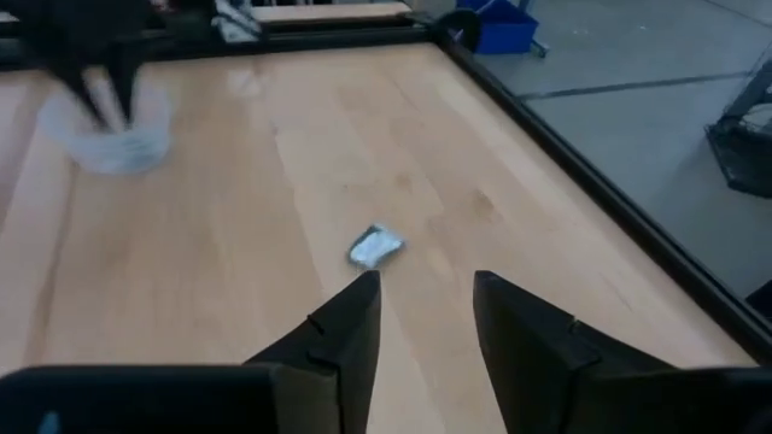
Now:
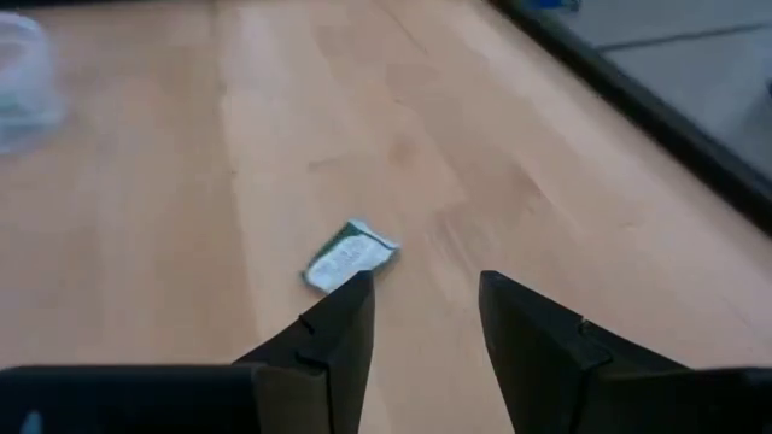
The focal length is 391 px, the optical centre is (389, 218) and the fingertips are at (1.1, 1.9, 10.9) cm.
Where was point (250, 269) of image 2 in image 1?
[313, 251]
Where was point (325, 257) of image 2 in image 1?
[360, 244]
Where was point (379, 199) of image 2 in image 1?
[390, 210]
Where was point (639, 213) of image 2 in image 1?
[556, 222]
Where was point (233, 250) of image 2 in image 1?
[300, 240]
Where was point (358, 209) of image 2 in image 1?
[377, 215]
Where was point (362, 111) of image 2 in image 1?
[373, 149]
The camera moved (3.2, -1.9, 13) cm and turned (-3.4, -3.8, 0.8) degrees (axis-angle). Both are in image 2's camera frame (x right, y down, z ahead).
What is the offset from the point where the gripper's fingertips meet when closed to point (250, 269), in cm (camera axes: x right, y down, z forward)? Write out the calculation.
Same point in image 1: (313, 251)
Lens distortion: small
With the camera's turn undone = (313, 251) rotated by (3.4, 3.8, -0.8) degrees = (340, 228)
Disparity in x = 340 - 250 = 90 px
Pixels from centre = 340 - 389 = -49 px
Depth = (focal length * move right - pixels from centre * move ahead) / disparity = (391 * 3.2 - (-49) * 13) / 90 = (1251.2 - (-637)) / 90 = 1888.2 / 90 = 21.0 cm
Right of the camera = (x - centre x) * depth / focal length = (250 - 389) * 21.0 / 391 = -7.5 cm
Down from the camera = (y - centre y) * depth / focal length = (269 - 218) * 21.0 / 391 = 2.7 cm
From the fingertips = (right, down, depth) - fingertips = (-7.5, 2.7, 21.0) - (1.1, 1.9, 10.9) = (-8.6, 0.8, 10.1) cm
Between the fingers? no
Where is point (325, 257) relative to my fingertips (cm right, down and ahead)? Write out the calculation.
Same point in image 1: (360, 244)
Lens distortion: small
With the camera's turn undone = (360, 244) rotated by (3.4, 3.8, -0.8) degrees = (386, 221)
Disparity in x = 386 - 325 = 61 px
Pixels from centre = 386 - 389 = -3 px
Depth = (focal length * move right - pixels from centre * move ahead) / disparity = (391 * 3.2 - (-3) * 13) / 61 = (1251.2 - (-39)) / 61 = 1290.2 / 61 = 21.2 cm
Right of the camera = (x - centre x) * depth / focal length = (325 - 389) * 21.2 / 391 = -3.5 cm
Down from the camera = (y - centre y) * depth / focal length = (257 - 218) * 21.2 / 391 = 2.1 cm
From the fingertips = (right, down, depth) - fingertips = (-3.5, 2.1, 21.2) - (1.1, 1.9, 10.9) = (-4.6, 0.2, 10.3) cm
Between the fingers? no
